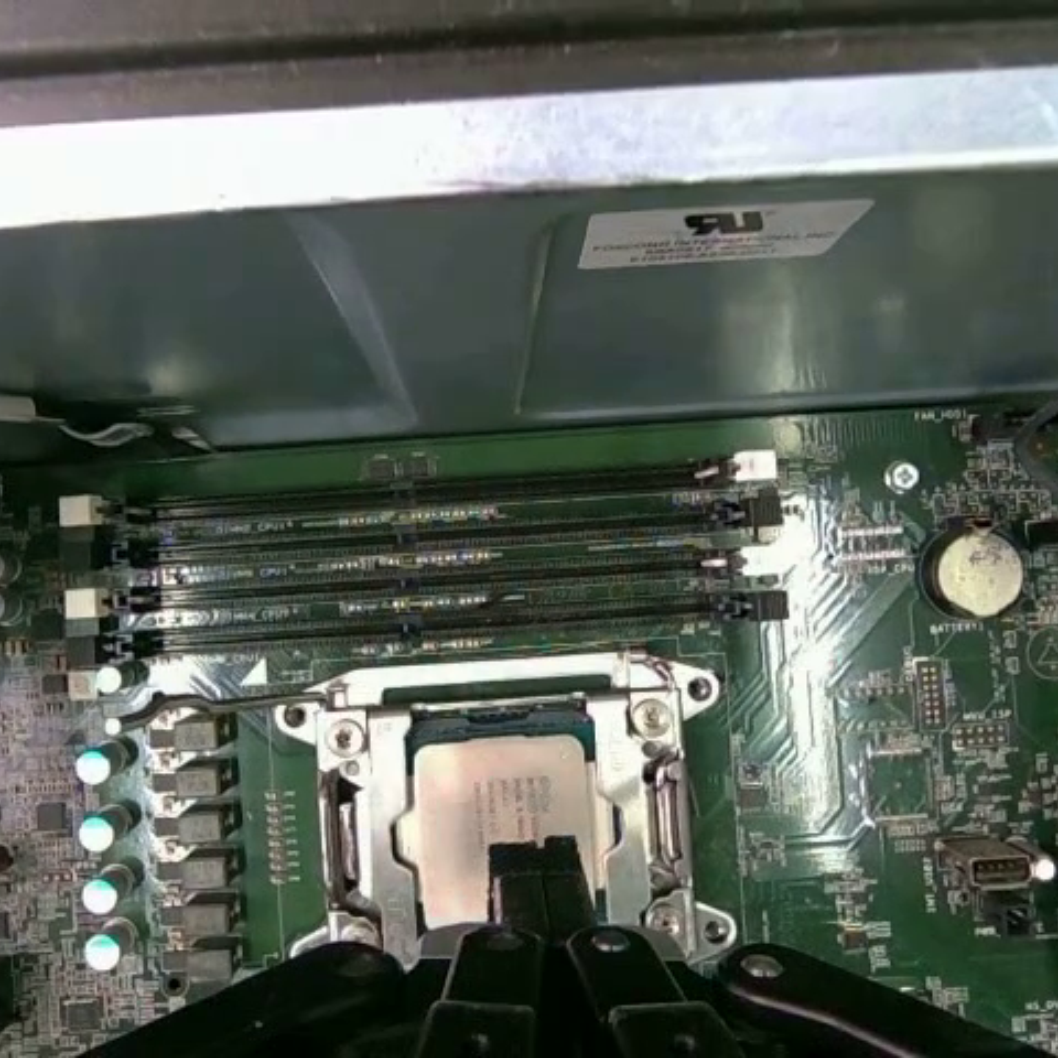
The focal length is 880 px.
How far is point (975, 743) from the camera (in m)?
0.20
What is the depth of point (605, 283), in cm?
11.1
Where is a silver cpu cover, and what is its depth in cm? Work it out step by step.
Position in the image: (585, 765)
Edge pixels: (322, 826), (685, 803)
Size in pixels = sqrt((685 - 322)**2 + (826 - 803)**2) = 364 px
True size ~ 8.2 cm
Distance = focal length * true size / size in pixels = 880 * 8.2 / 364 = 19.8 cm
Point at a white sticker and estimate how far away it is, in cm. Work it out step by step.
Position in the image: (785, 230)
Edge pixels: (585, 242), (852, 225)
Size in pixels = sqrt((852 - 585)**2 + (242 - 225)**2) = 268 px
True size ~ 2.9 cm
Distance = focal length * true size / size in pixels = 880 * 2.9 / 268 = 9.5 cm
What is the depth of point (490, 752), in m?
0.20
